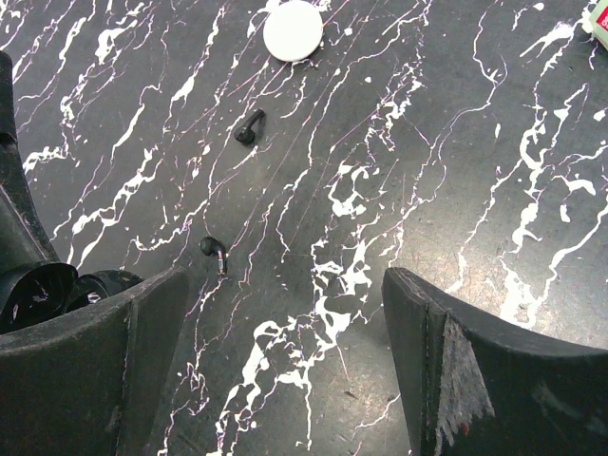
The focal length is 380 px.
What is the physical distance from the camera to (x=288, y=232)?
0.942 feet

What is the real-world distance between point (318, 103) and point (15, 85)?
36.7cm

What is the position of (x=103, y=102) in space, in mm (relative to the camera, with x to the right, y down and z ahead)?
(-203, -131, 374)

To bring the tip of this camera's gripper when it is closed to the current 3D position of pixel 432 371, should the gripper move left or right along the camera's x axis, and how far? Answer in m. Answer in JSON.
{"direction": "right", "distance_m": 0.041}

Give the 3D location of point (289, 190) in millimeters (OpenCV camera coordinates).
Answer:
(-12, -32, 294)

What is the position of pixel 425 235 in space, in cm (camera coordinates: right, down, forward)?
(8.3, 0.2, 25.6)

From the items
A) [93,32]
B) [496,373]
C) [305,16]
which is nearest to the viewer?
[496,373]

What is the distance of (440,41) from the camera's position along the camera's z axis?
0.911 feet

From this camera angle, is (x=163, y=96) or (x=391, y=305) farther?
(x=163, y=96)

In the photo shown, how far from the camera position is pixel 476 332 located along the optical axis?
79 millimetres

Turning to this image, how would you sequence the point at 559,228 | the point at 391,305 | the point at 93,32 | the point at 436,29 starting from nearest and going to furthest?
the point at 391,305
the point at 559,228
the point at 436,29
the point at 93,32

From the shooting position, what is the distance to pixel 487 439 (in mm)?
72

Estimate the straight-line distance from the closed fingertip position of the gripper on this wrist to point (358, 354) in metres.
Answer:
0.13

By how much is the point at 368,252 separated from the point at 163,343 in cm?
17.2

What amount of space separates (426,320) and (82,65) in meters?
0.45

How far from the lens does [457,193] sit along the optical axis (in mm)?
255

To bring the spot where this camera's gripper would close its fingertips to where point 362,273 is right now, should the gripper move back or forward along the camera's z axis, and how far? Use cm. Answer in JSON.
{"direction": "forward", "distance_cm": 11.5}

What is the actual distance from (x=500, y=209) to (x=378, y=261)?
0.285 ft

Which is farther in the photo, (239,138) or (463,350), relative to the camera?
(239,138)

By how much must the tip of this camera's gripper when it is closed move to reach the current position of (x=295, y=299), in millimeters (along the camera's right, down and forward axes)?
(2, 33, 127)

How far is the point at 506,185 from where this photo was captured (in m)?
0.25

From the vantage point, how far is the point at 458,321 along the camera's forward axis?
8.6 centimetres

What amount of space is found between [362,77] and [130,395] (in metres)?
0.27

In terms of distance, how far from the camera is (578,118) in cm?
24.0

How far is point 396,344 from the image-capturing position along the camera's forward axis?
129 millimetres

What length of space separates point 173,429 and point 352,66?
318mm

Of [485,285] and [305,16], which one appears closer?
[485,285]
